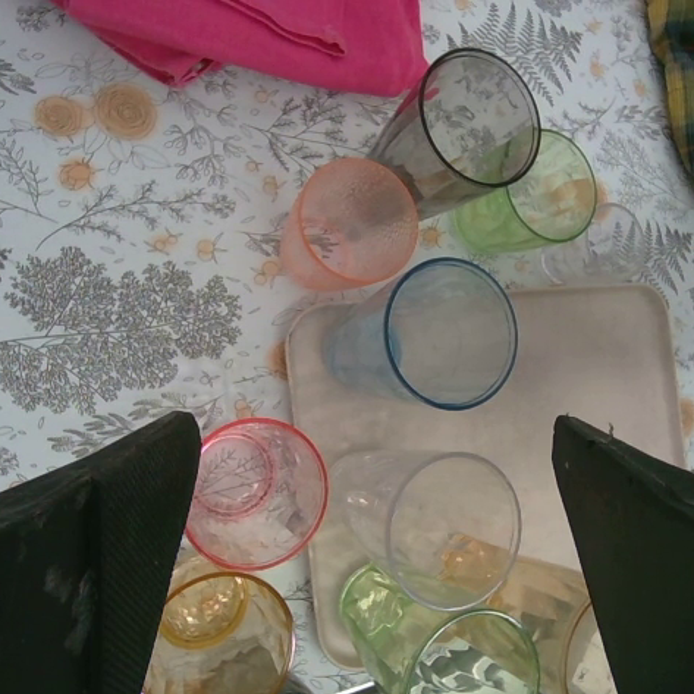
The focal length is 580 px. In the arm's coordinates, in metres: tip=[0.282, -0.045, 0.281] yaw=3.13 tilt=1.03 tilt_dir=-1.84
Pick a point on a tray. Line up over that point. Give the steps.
Tray: at (597, 351)
Going straight down, the gripper lands at: (249, 421)
Error right in the image ≈ 0.333 m
Error up in the image ≈ 0.063 m
Image right, in the arm's axes = (cos(yaw), sin(yaw)) = (cos(3.13), sin(3.13)) = (-1.000, 0.012)
Image up, in the arm's axes = (-sin(yaw), cos(yaw)) = (-0.012, -1.000)
Move = error right * image right + error up * image up = 0.333 * (-1.000, 0.012) + 0.063 * (-0.012, -1.000) = (-0.334, -0.059) m
New position = tip + move = (0.282, -0.045) + (-0.334, -0.059) = (-0.052, -0.104) m
Distance to move = sqrt((-0.334)^2 + (-0.059)^2) = 0.339 m
Lined up to begin with (within 0.02 m)? 0.339 >= 0.02, so no
